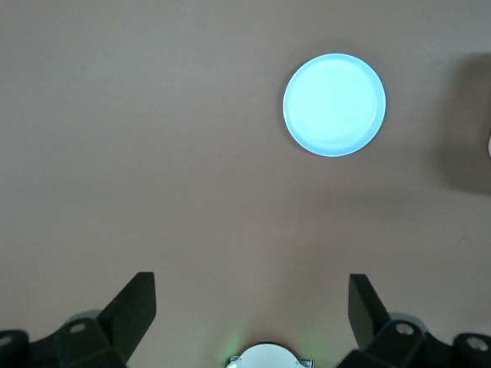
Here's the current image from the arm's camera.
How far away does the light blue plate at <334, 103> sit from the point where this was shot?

Somewhere near 60.6 cm.

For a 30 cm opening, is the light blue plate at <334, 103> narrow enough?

yes

